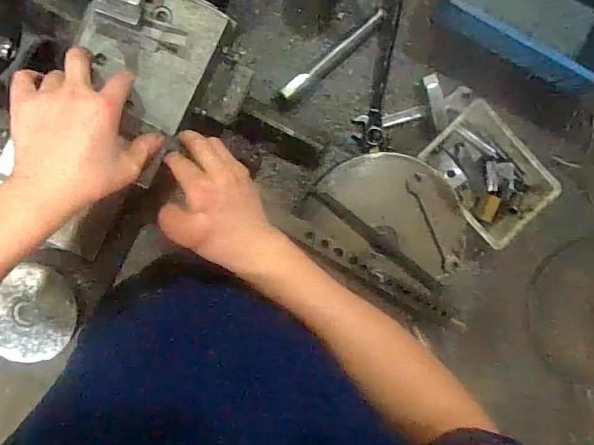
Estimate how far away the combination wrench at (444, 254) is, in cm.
47.3
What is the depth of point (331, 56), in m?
0.576
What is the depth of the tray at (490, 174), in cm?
59.4
